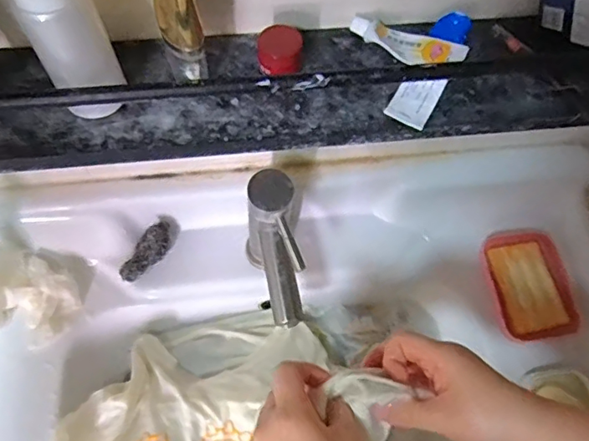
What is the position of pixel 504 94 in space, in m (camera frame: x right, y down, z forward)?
(0.156, -0.093, 0.392)

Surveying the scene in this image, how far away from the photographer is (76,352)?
0.614 m

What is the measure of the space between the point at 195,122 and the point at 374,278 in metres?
0.376

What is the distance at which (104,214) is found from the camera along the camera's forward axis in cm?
61.6

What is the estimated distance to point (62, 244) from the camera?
0.629 metres

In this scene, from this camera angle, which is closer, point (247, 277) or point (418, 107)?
point (418, 107)

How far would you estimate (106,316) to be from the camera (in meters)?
0.632

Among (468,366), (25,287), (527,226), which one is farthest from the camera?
(527,226)

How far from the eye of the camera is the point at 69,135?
0.367 metres

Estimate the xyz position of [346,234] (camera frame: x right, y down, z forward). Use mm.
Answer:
(66, 18, 673)

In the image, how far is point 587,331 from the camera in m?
0.608

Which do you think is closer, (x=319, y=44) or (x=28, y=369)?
(x=319, y=44)

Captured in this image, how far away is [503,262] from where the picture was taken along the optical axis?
64.6 centimetres

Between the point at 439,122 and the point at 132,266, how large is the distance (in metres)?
0.399

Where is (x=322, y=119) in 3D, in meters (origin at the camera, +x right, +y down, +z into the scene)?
(0.020, -0.072, 0.380)

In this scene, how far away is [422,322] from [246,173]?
30.1cm

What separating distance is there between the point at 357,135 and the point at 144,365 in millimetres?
394

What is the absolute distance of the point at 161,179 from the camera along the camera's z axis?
0.604 m

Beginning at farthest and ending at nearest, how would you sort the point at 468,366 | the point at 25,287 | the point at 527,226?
the point at 527,226 > the point at 25,287 > the point at 468,366

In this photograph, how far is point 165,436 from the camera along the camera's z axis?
57.0cm

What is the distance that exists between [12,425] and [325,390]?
0.402 m

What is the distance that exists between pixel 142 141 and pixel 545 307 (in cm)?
50.1
